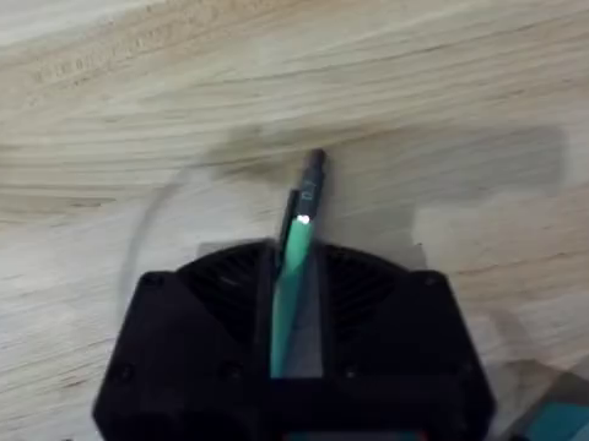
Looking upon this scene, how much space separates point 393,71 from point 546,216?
96mm

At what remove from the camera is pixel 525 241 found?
0.204 meters

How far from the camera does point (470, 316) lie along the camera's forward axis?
205 mm

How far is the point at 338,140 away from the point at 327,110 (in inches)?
0.59

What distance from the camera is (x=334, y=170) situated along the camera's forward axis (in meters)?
0.211

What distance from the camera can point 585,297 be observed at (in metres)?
0.202

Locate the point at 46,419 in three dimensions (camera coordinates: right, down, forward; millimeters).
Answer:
(-121, 97, 217)

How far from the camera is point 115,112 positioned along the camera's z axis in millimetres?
220

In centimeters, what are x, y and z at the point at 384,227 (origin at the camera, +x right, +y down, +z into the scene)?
(4.2, 0.3, 20.9)

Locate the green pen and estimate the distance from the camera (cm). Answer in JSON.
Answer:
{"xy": [295, 262], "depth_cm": 21.0}

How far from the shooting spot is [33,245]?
0.221 m

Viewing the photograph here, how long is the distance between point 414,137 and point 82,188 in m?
0.162

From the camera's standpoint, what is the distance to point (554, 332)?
0.665 feet

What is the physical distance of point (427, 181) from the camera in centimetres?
20.8

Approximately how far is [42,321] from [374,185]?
174 mm
